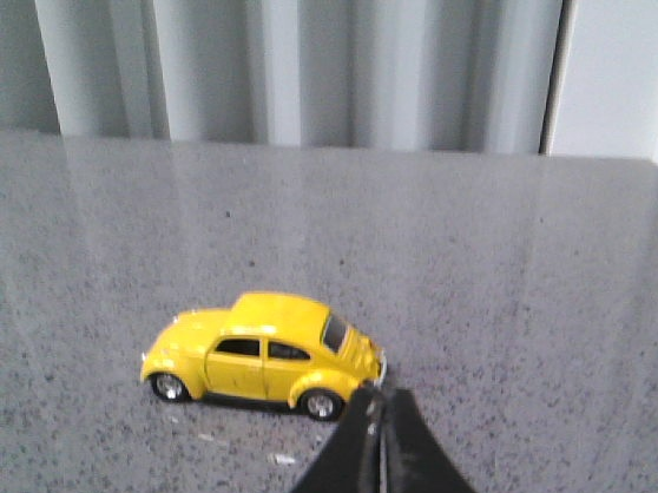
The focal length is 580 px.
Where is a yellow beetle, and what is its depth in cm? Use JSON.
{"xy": [278, 347], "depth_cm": 24.6}
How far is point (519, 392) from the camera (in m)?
0.276
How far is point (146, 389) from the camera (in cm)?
27.0
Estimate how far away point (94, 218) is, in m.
0.448
